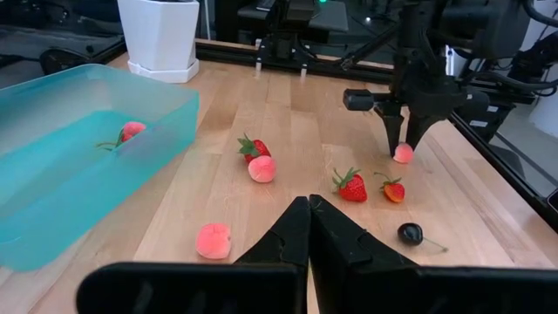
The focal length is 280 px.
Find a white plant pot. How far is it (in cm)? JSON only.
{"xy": [159, 23], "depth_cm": 46.1}
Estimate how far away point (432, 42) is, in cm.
34.2
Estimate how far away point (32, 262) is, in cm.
21.9
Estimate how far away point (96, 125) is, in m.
0.397
